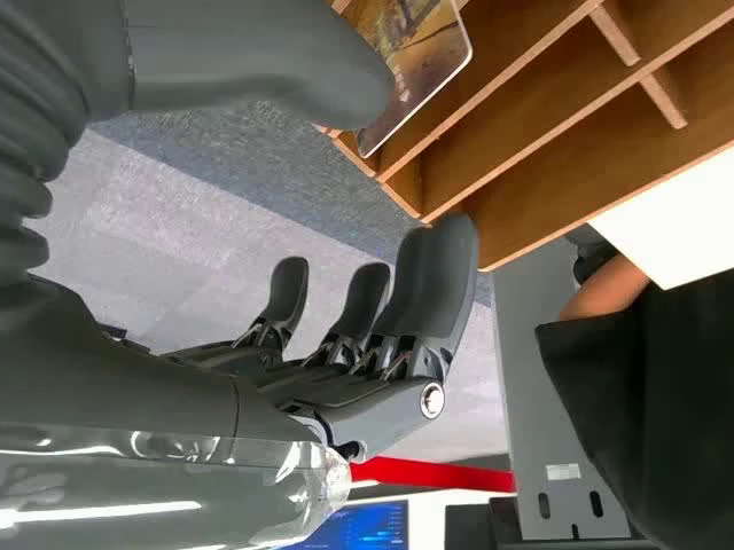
**Question:** Distance of point (549, 191) from the lens? A rough figure will do.
**Answer:** 197 mm

**Question:** Find the depth of the picture card at (423, 59). A rough figure will do.
**Answer:** 159 mm

**Question:** What is the depth value of point (193, 132)? A rough figure will do.
**Answer:** 1171 mm

**Question:** camera to point (708, 151) distance pls
A rough figure will do.
**Answer:** 147 mm

**Question:** Is point (637, 177) or is point (556, 416) the farther one from the camera?
**Answer:** point (556, 416)

**Question:** Determine whether point (537, 416) or point (169, 198) is closer to the camera.
**Answer:** point (537, 416)

